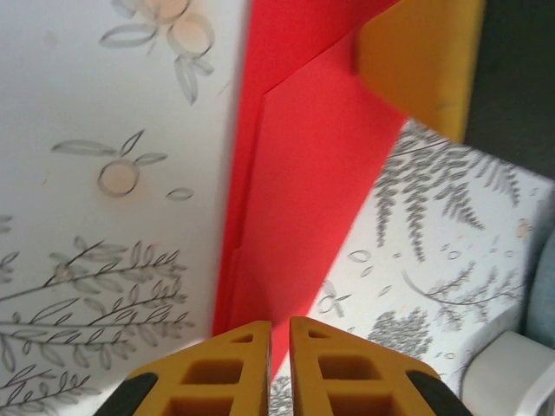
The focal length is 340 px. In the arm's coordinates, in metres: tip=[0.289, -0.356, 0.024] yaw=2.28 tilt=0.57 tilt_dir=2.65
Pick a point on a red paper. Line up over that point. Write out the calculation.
Red paper: pixel (299, 199)
Where the gripper would land: (257, 312)
Offset right in the picture ≈ 0.015 m
Offset up in the picture ≈ 0.034 m
Picture right, in the arm's axes = (cos(yaw), sin(yaw)) = (cos(2.28), sin(2.28)) = (-0.651, 0.759)
Picture up, in the arm's axes = (-sin(yaw), cos(yaw)) = (-0.759, -0.651)
Move = offset right × picture right + offset up × picture up = 0.015 × (-0.651, 0.759) + 0.034 × (-0.759, -0.651) = (-0.036, -0.011) m
New position = tip + move = (0.289, -0.356) + (-0.036, -0.011) = (0.253, -0.367) m
Length of the move = √((-0.036)² + (-0.011)²) = 0.038 m
Lined up before the move (within 0.02 m)? 0.038 ≥ 0.02, so no
